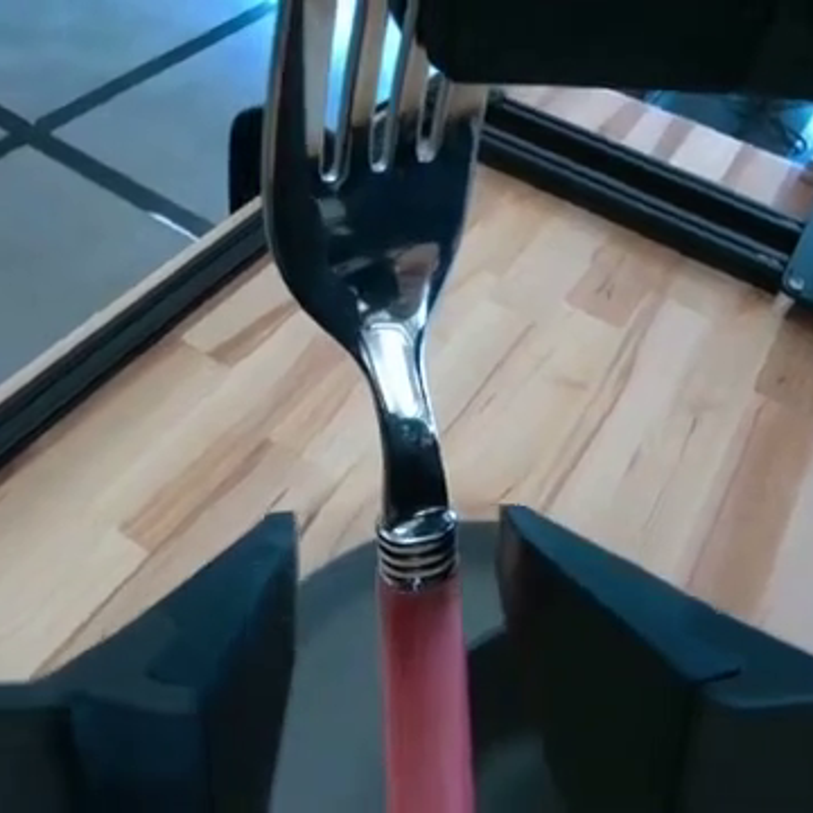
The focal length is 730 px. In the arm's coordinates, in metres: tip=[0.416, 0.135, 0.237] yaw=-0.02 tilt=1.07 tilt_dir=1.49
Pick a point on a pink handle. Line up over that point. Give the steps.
Pink handle: pixel (425, 665)
Going straight down, the gripper lands at: (389, 554)
Error right in the picture ≈ 0.008 m
Error up in the picture ≈ -0.011 m
Picture right, in the arm's axes = (cos(yaw), sin(yaw)) = (cos(-0.02), sin(-0.02)) = (1.000, -0.020)
Picture up, in the arm's axes = (-sin(yaw), cos(yaw)) = (0.020, 1.000)
Move = error right · picture right + error up · picture up = 0.008 · (1.000, -0.020) + (-0.011) · (0.020, 1.000) = (0.008, -0.011) m
Goal = tip + move = (0.416, 0.135) + (0.008, -0.011) = (0.424, 0.124) m
Distance to move = √(0.008² + (-0.011)²) = 0.014 m
Lined up to begin with (within 0.02 m)? 0.014 < 0.02, so yes
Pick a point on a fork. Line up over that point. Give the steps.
Fork: pixel (366, 184)
Going straight down, the gripper lands at: (389, 554)
Error right in the picture ≈ -0.007 m
Error up in the picture ≈ 0.044 m
Picture right, in the arm's axes = (cos(yaw), sin(yaw)) = (cos(-0.02), sin(-0.02)) = (1.000, -0.020)
Picture up, in the arm's axes = (-sin(yaw), cos(yaw)) = (0.020, 1.000)
Move = error right · picture right + error up · picture up = -0.007 · (1.000, -0.020) + 0.044 · (0.020, 1.000) = (-0.006, 0.044) m
Goal = tip + move = (0.416, 0.135) + (-0.006, 0.044) = (0.410, 0.179) m
Distance to move = √((-0.006)² + 0.044²) = 0.044 m
Lined up to begin with (within 0.02 m)? 0.044 ≥ 0.02, so no
